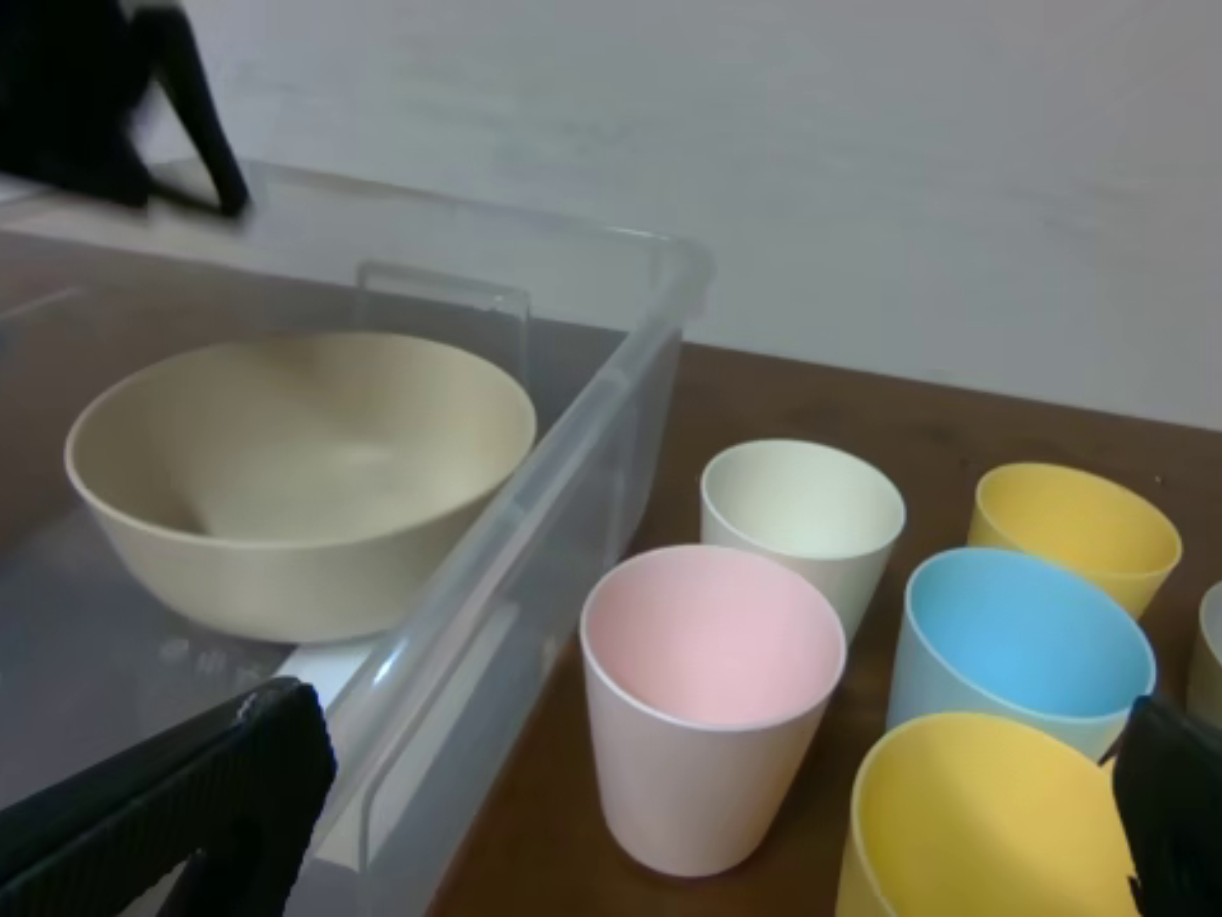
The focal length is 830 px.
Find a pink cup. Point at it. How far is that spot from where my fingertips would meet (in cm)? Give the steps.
Where the fingertips would meet: pixel (708, 758), depth ≈ 9.5 cm
Pink cup: pixel (714, 648), depth ≈ 28.3 cm
Ahead = object depth − fingertip depth = 28.3 − 9.5 = 18.8 cm
Right of the fingertips ≈ 0.1 cm
Down from the fingertips ≈ 3.1 cm
Distance = √(ahead² + right² + down²) = √(18.8² + 0.1² + 3.1²) = 19.1 cm
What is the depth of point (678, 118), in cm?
55.5
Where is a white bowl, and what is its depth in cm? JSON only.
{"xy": [291, 462], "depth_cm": 37.7}
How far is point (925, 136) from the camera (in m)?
0.54
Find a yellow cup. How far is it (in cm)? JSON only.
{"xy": [1055, 513], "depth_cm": 35.1}
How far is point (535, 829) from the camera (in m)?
0.27
